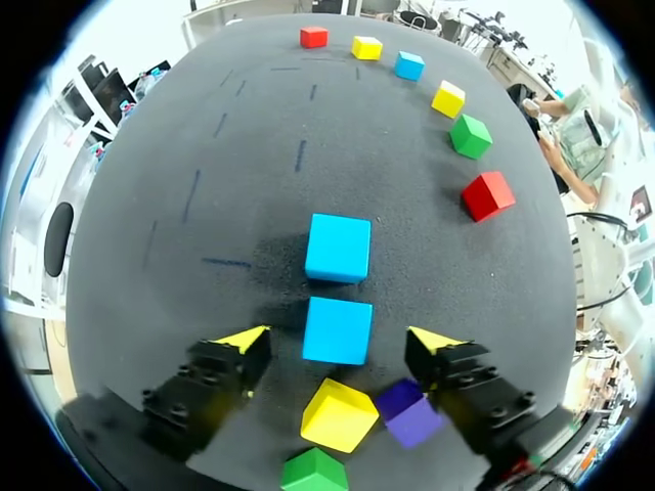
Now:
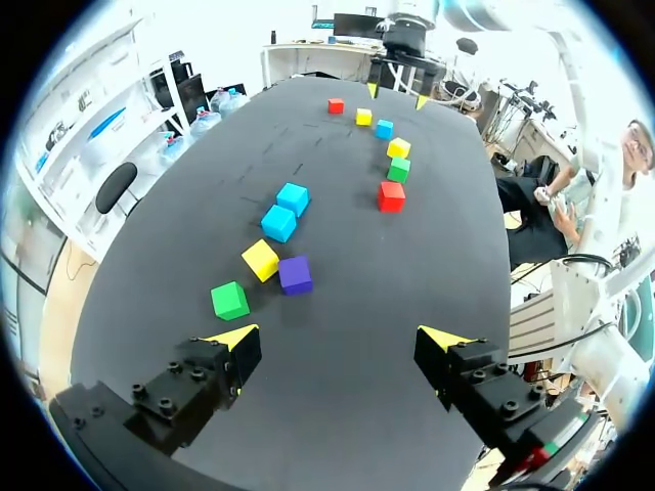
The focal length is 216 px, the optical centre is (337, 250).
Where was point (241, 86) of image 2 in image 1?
[164, 63]
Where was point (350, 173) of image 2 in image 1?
[403, 148]
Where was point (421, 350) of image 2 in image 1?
on the gripper
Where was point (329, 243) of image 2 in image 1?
[431, 318]
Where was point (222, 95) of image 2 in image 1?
[146, 80]
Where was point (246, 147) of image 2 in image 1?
[180, 135]
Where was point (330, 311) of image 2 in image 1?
hidden
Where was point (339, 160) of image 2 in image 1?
[370, 122]
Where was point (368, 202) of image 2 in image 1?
[456, 206]
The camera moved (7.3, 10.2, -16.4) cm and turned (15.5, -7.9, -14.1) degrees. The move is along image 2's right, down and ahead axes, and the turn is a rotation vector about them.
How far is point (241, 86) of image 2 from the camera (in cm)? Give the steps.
Same point in image 1: (164, 63)
Lens distortion: too large to triangulate
Depth by eye ~ 150.2 cm
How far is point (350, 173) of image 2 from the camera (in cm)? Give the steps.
Same point in image 1: (403, 148)
Lens distortion: too large to triangulate
Depth by eye ~ 33.3 cm
